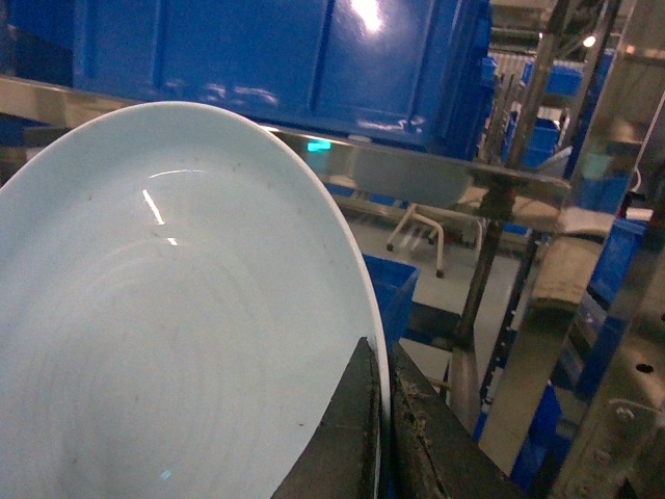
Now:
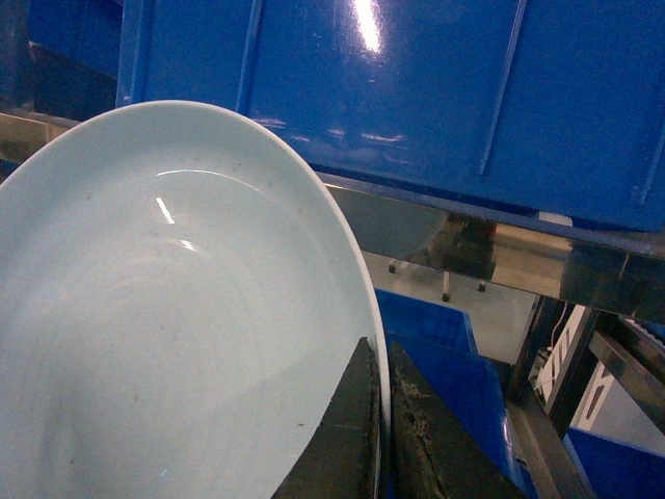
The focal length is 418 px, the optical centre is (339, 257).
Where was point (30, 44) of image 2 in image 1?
[10, 27]
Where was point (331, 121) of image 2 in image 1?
[217, 79]
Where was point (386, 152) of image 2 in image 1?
[251, 98]
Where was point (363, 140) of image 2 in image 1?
[236, 91]
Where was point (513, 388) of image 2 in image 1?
[462, 336]
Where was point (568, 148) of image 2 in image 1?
[364, 88]
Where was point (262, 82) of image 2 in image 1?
[170, 51]
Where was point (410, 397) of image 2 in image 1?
on the gripper
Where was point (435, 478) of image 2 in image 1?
on the gripper
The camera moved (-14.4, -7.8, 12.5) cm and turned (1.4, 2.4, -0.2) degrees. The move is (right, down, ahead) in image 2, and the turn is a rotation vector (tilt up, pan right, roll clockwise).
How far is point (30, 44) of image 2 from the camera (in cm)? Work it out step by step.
Match in image 1: (10, 27)
Lens distortion: small
Without the rotation = (10, 27) rotated by (-1.4, -2.4, 0.2) degrees = (-14, 31)
Disparity in x = -14 - 30 = -44 px
Pixels from centre = -14 - 339 = -353 px
Depth = (focal length * move right - pixels from centre * move ahead) / disparity = (418 * (-14.4) - (-353) * 12.5) / (-44) = (-6019.2 - (-4412.5)) / (-44) = -1606.7 / (-44) = 36.5 cm
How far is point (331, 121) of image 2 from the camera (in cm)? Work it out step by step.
Match in image 1: (217, 79)
Lens distortion: small
Without the rotation = (217, 79) rotated by (-1.4, -2.4, 0.2) degrees = (200, 88)
Disparity in x = 200 - 331 = -131 px
Pixels from centre = 200 - 339 = -139 px
Depth = (focal length * move right - pixels from centre * move ahead) / disparity = (418 * (-14.4) - (-139) * 12.5) / (-131) = (-6019.2 - (-1737.5)) / (-131) = -4281.7 / (-131) = 32.7 cm
